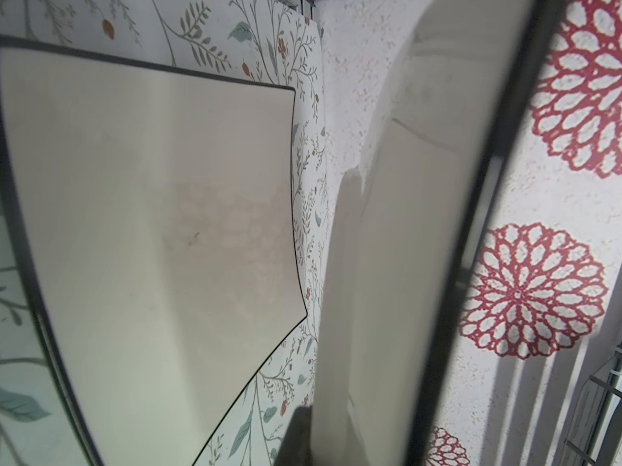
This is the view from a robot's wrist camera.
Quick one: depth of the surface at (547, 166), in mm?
Depth: 383 millimetres.

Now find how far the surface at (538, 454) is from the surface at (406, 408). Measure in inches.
Best guess: 26.5 inches.

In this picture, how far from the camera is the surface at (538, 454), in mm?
The surface at (538, 454) sits about 511 millimetres away.

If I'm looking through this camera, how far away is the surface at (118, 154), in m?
It's roughly 0.167 metres from the lens.

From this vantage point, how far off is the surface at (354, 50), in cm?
Roughly 42.6 centimetres from the viewpoint.

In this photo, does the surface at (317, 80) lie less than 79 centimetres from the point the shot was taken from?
yep

